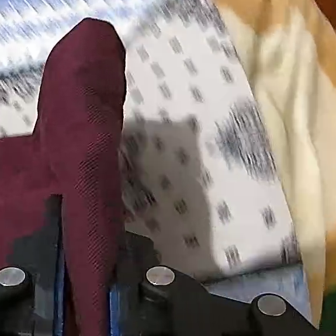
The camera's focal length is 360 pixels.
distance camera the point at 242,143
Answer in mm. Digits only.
190
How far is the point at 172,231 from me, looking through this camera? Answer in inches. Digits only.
6.9
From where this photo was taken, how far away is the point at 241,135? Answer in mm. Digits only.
192
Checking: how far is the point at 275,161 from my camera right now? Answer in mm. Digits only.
187
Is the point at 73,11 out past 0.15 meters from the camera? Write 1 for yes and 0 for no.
1
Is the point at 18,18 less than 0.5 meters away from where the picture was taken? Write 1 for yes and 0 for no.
1
